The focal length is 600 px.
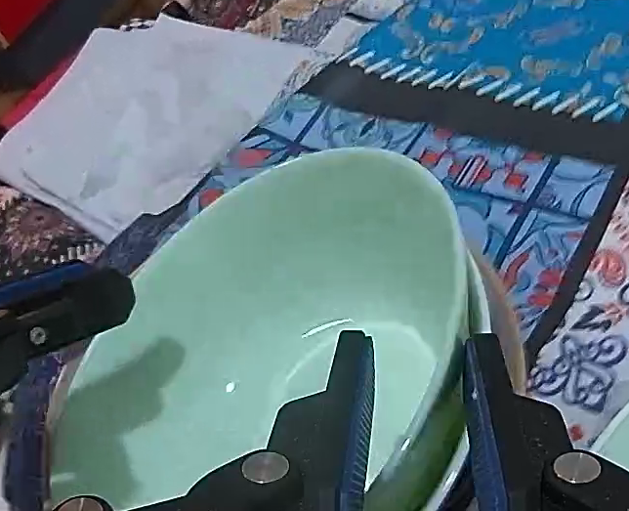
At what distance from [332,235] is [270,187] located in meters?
0.028

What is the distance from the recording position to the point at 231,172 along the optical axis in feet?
1.014

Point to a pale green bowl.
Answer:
[272,303]

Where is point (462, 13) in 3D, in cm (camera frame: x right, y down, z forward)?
(8.2, -13.9, 31.9)

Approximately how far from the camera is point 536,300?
0.199 meters

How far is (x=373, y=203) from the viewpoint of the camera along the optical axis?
18.3 centimetres

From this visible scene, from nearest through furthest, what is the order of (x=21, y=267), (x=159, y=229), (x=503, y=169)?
1. (x=503, y=169)
2. (x=159, y=229)
3. (x=21, y=267)

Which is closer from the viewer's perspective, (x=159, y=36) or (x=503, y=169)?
(x=503, y=169)

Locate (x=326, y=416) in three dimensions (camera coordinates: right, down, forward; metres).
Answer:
(0.001, 0.025, 0.092)

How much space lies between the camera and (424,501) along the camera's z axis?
0.378ft

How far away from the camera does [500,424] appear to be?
8.7 centimetres

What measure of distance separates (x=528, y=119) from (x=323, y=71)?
12.4 cm

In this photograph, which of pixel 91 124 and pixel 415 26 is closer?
pixel 415 26

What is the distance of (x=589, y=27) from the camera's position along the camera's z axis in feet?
0.907

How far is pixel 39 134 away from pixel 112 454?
612 millimetres

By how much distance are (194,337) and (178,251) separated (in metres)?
0.031

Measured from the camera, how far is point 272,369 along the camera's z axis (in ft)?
0.676

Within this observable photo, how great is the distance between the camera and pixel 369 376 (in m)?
0.107
